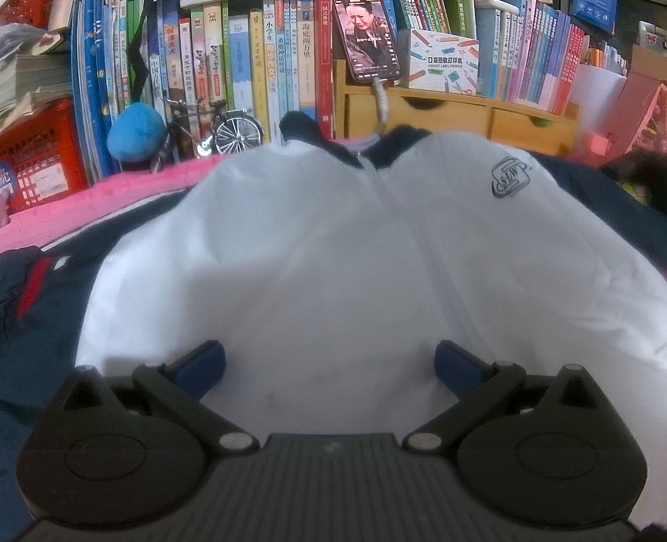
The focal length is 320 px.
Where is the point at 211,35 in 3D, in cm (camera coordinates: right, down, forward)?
(-15.7, -30.4, 31.3)

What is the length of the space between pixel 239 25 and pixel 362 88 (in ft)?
0.63

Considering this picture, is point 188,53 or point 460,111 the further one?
point 460,111

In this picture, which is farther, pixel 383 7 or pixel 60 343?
pixel 383 7

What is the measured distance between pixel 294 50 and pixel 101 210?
0.31 metres

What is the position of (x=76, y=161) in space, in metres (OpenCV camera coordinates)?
(-0.337, -0.144, 0.303)

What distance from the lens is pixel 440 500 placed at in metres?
0.04

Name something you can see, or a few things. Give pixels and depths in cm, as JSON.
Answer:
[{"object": "bookshelf", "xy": [247, 56], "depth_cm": 35.1}, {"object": "jacket", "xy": [333, 258], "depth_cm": 18.4}, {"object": "navy collar", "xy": [304, 127], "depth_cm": 31.7}, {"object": "pink bedspread", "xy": [131, 194], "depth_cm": 30.4}]

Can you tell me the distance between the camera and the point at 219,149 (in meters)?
0.37

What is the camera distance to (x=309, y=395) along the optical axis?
128mm

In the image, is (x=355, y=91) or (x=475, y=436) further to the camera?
(x=355, y=91)

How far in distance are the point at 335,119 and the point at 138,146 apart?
25.4 centimetres

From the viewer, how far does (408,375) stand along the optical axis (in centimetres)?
13.5

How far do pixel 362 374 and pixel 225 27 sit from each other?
43.1cm

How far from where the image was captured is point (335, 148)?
32.6 centimetres

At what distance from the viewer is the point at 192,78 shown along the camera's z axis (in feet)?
1.11

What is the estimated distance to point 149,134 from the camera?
30.9 cm

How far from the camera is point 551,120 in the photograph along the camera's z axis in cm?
43.8
